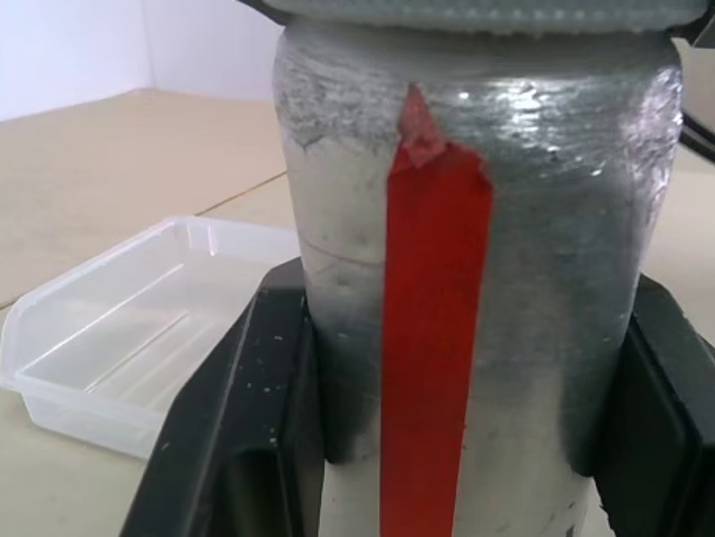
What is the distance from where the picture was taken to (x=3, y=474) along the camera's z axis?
0.208 metres

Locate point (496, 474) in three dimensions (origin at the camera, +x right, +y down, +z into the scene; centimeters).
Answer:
(1.6, 2.4, 7.3)

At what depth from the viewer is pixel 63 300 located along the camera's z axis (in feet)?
0.781

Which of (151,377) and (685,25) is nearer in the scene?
(685,25)

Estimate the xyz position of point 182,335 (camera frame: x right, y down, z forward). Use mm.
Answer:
(-76, 29, 276)

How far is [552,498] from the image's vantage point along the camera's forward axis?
79 millimetres

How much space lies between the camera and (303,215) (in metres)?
0.068

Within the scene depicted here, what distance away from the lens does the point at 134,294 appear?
0.271 meters

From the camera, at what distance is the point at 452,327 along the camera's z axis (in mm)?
61

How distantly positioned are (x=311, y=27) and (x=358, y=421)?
46 millimetres

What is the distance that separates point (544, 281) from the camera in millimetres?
60

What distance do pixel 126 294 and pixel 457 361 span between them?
23.0cm

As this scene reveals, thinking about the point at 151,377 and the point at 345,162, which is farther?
the point at 151,377

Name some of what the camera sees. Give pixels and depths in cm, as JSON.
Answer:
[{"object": "box", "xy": [121, 341], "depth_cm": 26.1}, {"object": "jar", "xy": [472, 297], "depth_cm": 6.0}, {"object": "long red strip", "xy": [431, 372], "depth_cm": 6.4}]

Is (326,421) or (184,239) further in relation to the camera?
(184,239)

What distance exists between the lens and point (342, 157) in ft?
0.199
